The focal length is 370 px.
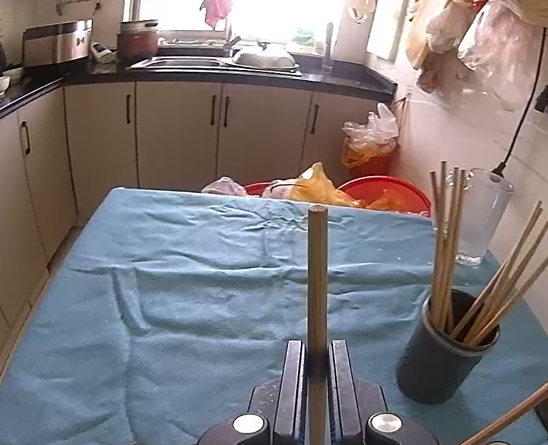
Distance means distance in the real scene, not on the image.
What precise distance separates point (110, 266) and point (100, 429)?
0.232 metres

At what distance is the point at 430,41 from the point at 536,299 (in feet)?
2.451

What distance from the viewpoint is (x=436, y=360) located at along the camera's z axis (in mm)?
294

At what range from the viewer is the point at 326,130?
4.966ft

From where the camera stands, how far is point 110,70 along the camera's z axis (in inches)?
55.67

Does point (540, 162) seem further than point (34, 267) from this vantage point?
No

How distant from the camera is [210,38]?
185.2 cm

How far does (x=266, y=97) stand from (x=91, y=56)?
103.0 cm

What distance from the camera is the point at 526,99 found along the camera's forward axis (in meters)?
0.606

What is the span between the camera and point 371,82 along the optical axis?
155.9 centimetres

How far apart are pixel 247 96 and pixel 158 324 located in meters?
1.222

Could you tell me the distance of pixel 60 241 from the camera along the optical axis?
151.1 cm

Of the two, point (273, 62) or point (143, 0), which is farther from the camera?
point (143, 0)

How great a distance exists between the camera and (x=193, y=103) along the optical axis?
143.4 centimetres

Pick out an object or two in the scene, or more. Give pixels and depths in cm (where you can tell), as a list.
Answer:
- dark round holder (445, 361): 28.7 cm
- clear glass (484, 218)
- blue cloth (178, 313): 40.0 cm
- single wooden chopstick (317, 313)

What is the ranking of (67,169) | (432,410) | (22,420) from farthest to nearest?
1. (67,169)
2. (432,410)
3. (22,420)

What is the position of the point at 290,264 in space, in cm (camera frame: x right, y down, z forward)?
(2.2, 5.8, 50.2)

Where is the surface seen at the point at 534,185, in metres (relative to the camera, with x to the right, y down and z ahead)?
(0.532, -0.091, 0.615)
